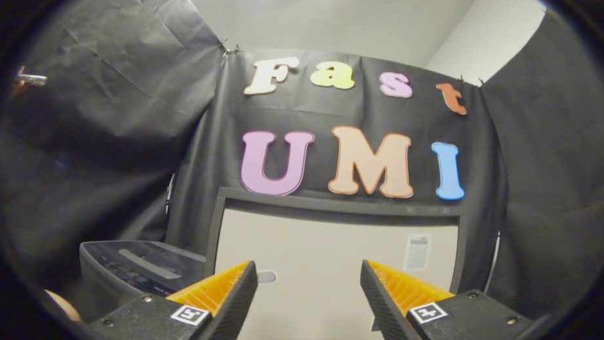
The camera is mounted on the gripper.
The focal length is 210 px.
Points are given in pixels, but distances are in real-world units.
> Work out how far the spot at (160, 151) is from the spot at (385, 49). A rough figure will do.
About 216 cm.
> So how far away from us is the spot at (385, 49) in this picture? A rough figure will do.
About 170 cm.
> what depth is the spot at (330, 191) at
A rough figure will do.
About 59 cm.
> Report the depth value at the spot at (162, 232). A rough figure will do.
About 56 cm.
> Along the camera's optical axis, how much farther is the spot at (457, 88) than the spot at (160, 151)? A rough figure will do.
About 19 cm.
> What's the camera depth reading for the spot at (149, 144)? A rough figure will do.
About 57 cm.
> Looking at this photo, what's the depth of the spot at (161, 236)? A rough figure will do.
About 55 cm.
